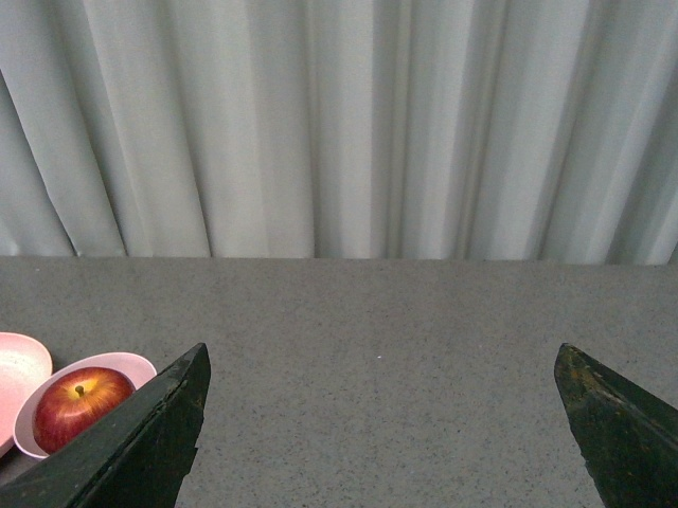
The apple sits 14.2 in from the gripper's fingertips.
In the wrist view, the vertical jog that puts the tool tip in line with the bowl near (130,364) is 9.8 in down.
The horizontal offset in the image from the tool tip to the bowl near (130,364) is 9.1 in left.
